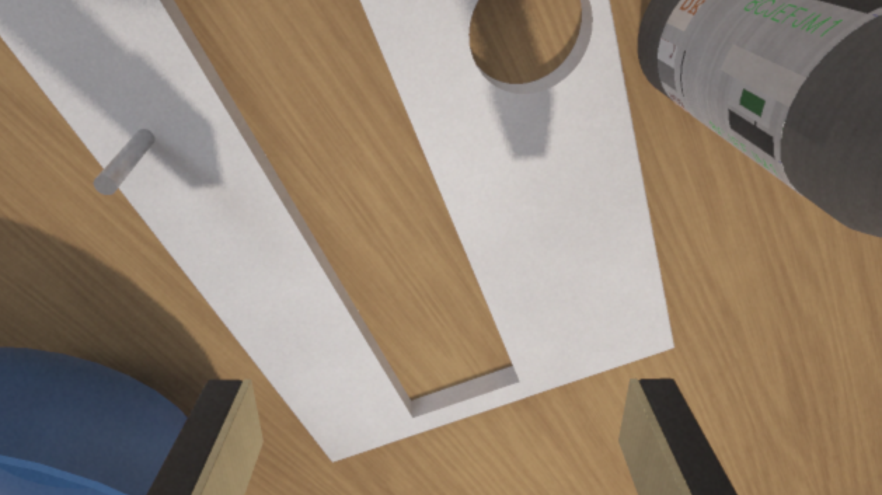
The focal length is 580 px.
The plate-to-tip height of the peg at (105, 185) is 31 millimeters.
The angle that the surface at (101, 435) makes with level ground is 81°.
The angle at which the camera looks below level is 57°.
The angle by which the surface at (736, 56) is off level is 90°.
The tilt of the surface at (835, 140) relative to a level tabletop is 74°.
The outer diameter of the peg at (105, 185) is 5 millimeters.
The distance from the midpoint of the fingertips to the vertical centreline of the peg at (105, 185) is 85 millimeters.
